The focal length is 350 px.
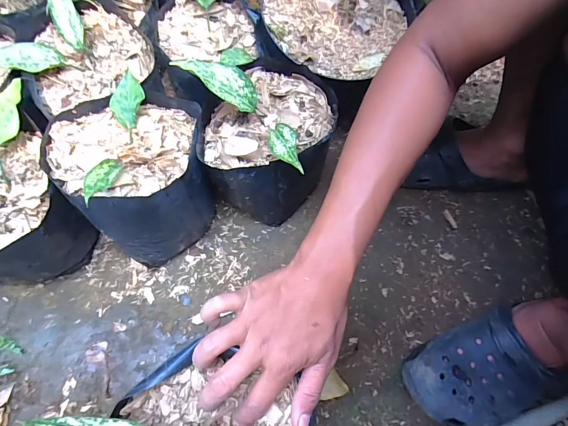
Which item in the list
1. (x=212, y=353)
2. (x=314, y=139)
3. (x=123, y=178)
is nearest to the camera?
(x=212, y=353)

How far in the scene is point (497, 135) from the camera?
18.38 inches

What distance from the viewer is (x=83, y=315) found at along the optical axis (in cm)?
46.1

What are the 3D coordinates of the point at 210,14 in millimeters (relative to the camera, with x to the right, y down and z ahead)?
(-103, -279, 489)

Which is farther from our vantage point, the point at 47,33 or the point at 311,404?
the point at 47,33

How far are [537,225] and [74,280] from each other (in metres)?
0.69

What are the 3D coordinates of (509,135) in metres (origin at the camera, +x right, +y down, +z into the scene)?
(0.297, -0.102, 0.457)

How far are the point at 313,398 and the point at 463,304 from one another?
29.9 centimetres

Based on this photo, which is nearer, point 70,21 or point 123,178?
point 123,178

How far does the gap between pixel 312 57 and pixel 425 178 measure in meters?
0.25

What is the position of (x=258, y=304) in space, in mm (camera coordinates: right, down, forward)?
(-23, 82, 312)

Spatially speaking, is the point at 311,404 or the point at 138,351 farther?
the point at 138,351

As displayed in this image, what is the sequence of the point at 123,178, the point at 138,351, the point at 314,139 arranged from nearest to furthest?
the point at 123,178 < the point at 314,139 < the point at 138,351

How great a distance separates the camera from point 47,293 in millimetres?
468

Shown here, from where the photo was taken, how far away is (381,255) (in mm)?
511

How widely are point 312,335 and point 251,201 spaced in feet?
0.67

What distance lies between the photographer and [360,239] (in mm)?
309

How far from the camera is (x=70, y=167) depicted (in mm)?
374

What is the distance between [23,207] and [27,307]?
0.16m

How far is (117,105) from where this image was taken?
1.293 ft

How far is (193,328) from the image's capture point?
46.8 cm

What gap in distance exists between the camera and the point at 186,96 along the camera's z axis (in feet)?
1.58

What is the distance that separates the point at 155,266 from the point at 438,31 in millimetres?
426
